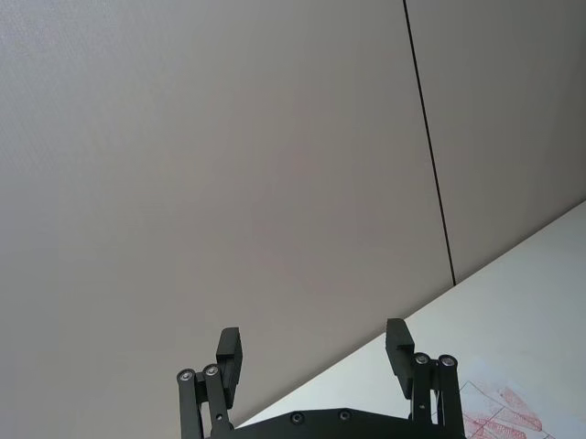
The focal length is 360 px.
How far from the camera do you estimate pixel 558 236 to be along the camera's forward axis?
1.815ft

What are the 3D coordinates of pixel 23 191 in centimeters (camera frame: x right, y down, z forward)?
(-21.7, -1.8, 28.5)

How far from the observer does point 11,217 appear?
28.4 centimetres

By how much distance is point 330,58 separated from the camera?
38.6cm

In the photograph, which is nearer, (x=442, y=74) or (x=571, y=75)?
(x=442, y=74)

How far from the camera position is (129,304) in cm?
33.1

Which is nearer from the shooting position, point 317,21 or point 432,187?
point 317,21

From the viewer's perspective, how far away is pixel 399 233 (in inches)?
17.92

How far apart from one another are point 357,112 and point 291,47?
3.99 inches

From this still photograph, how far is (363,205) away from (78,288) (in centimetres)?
30.2

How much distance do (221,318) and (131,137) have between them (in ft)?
0.641

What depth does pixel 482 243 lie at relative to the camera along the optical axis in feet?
1.727

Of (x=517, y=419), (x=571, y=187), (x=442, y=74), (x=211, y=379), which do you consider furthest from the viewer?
(x=571, y=187)

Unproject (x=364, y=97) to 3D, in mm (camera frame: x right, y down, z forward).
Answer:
(80, -133, 409)

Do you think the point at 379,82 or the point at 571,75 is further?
the point at 571,75

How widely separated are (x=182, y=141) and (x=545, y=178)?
0.558m

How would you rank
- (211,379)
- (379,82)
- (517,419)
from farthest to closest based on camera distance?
(379,82) → (517,419) → (211,379)

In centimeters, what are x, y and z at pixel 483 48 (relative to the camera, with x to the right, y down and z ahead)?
(25.3, -22.2, 47.8)

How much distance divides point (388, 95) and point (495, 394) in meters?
0.331

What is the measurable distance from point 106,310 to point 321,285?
0.222 meters

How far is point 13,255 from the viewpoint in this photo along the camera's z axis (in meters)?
0.288

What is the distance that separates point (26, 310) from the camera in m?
0.297

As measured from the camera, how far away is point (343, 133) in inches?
15.89
